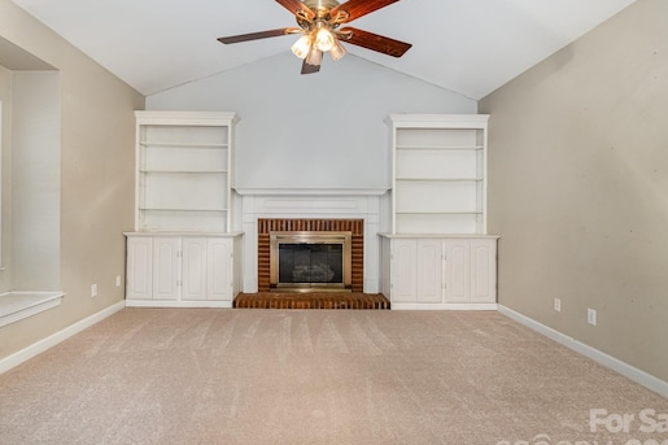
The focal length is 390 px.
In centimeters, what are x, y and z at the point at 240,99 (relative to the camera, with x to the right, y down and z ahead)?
(-119, -156, 476)

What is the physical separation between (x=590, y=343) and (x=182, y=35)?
441 cm

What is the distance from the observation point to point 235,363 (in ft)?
9.25

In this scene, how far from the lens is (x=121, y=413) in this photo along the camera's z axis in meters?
2.09

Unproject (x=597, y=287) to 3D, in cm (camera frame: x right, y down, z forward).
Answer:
(197, 48, 308)

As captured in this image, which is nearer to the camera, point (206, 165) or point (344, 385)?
point (344, 385)

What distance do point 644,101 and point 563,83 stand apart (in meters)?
0.84

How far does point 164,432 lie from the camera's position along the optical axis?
1932 mm

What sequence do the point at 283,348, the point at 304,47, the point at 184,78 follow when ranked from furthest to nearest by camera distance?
the point at 184,78, the point at 283,348, the point at 304,47

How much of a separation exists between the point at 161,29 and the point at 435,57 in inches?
109

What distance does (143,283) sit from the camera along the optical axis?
4309 mm

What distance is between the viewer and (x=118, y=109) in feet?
13.2

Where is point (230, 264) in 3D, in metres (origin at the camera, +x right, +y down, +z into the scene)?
(-1.20, 0.47, 4.39)

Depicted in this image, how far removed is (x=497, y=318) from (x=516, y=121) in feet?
6.80

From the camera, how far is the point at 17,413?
6.77 feet

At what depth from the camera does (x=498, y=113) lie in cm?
447

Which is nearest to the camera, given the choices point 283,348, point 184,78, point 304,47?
point 304,47

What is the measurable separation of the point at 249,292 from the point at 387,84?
10.3 feet

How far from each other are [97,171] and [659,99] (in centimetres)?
449

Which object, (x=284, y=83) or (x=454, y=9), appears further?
(x=284, y=83)

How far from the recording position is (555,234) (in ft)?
11.6

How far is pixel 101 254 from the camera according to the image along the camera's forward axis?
3750mm

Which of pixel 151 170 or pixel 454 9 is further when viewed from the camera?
pixel 151 170
